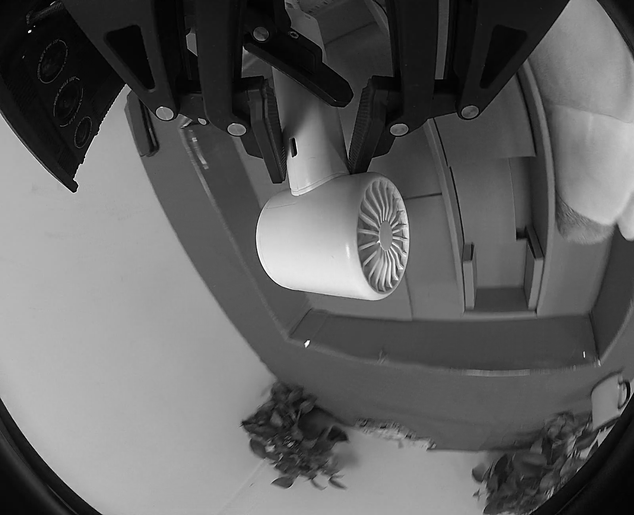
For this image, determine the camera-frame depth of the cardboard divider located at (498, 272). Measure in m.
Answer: Approx. 0.177m.
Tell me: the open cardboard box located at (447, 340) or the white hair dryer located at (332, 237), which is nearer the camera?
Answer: The white hair dryer.
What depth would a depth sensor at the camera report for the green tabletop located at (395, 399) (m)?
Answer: Approx. 0.467m.
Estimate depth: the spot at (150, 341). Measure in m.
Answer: Approx. 0.515m.
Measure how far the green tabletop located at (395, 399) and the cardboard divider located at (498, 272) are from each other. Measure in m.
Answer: Approx. 0.452m.
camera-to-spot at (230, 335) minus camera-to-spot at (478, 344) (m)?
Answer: Approx. 0.512m.
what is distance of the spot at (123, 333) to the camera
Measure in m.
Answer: Approx. 0.457m.
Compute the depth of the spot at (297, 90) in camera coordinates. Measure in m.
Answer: Approx. 0.098m.
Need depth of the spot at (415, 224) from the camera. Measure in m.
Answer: Approx. 0.232m.
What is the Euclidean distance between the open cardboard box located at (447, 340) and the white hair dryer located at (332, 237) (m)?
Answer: Approx. 0.240m.
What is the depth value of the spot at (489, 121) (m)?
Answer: Approx. 0.118m.
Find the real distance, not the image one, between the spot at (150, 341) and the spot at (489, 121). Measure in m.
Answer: Approx. 0.787m.
